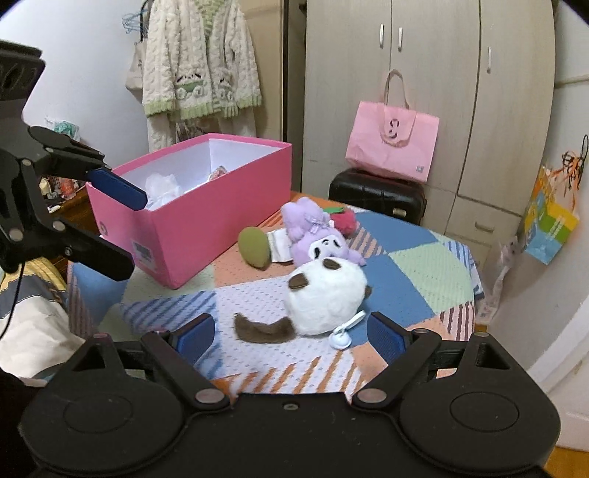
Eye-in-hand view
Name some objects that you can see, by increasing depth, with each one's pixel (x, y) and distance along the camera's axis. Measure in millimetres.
1. white plush toy: [323, 295]; 242 mm
2. purple plush toy: [307, 226]; 324 mm
3. pink box: [231, 184]; 342 mm
4. green plush toy: [254, 246]; 348 mm
5. red plush toy: [344, 219]; 391 mm
6. clear plastic bag: [160, 190]; 424 mm
7. white knitted cardigan: [200, 61]; 867 mm
8. black suitcase: [405, 200]; 886 mm
9. pink tote bag: [385, 141]; 896 mm
10. clear plastic bag: [502, 259]; 904 mm

